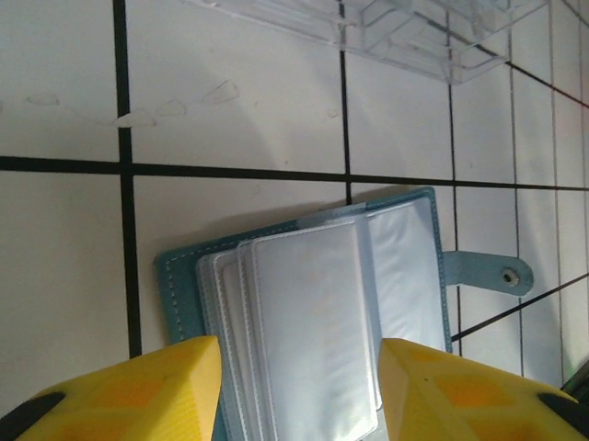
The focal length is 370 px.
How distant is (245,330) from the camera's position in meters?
0.128

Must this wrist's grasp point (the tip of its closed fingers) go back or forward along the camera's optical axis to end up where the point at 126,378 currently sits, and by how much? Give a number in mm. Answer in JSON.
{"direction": "back", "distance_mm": 22}

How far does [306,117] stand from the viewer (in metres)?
0.159

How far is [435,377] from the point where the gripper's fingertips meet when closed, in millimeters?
36

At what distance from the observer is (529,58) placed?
1.053 feet

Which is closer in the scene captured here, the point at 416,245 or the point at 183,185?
the point at 183,185

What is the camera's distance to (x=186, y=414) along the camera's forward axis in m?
0.067

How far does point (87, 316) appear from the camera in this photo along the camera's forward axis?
0.105m

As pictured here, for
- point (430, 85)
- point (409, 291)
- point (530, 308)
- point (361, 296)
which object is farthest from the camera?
point (530, 308)

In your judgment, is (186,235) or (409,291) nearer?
(186,235)

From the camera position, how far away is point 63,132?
4.04 inches

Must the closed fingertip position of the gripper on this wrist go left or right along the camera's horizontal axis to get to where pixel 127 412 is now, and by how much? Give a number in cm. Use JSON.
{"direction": "left", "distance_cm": 2.9}

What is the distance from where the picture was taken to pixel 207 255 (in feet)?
0.400

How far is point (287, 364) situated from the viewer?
13.8 cm

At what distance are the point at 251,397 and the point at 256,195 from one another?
7.4 centimetres

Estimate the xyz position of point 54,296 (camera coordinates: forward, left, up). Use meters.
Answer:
(0.100, 0.066, -0.021)

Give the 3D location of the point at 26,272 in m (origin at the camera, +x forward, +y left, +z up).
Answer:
(0.097, 0.071, -0.013)

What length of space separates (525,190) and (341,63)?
0.750 feet

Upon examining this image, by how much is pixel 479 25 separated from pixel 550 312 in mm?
267

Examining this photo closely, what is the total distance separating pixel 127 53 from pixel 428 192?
0.524 feet

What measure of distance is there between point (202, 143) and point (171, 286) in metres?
0.050

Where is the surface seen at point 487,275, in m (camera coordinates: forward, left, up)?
(0.195, -0.105, -0.028)

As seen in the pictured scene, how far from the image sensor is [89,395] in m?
0.064

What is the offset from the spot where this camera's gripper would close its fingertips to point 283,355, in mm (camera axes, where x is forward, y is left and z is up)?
(43, 5, -16)

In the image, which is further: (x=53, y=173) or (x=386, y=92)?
(x=386, y=92)

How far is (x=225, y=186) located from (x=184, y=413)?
0.274 ft

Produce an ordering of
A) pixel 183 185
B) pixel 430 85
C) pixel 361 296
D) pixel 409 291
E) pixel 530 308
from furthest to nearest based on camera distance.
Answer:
1. pixel 530 308
2. pixel 430 85
3. pixel 409 291
4. pixel 361 296
5. pixel 183 185
